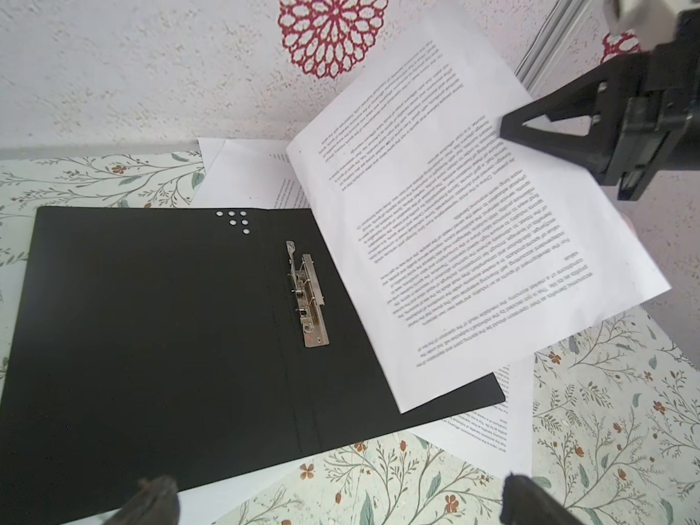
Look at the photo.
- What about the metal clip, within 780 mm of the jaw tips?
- Yes
